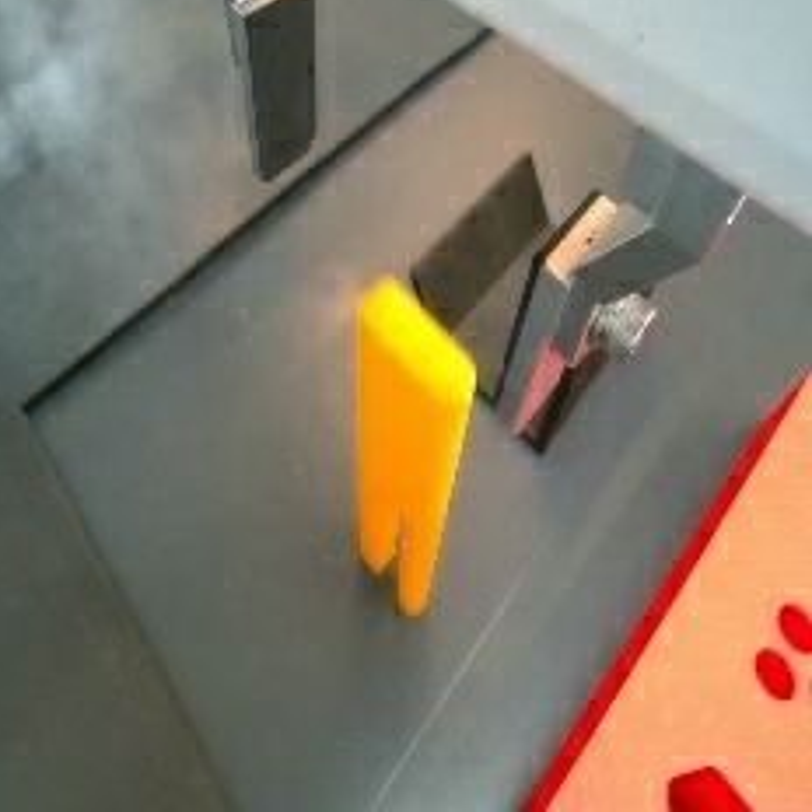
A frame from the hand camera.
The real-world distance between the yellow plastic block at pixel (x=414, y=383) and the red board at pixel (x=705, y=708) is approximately 16.0 centimeters.
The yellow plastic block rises 15.2 centimeters from the tabletop.
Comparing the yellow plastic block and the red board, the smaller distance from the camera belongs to the yellow plastic block.
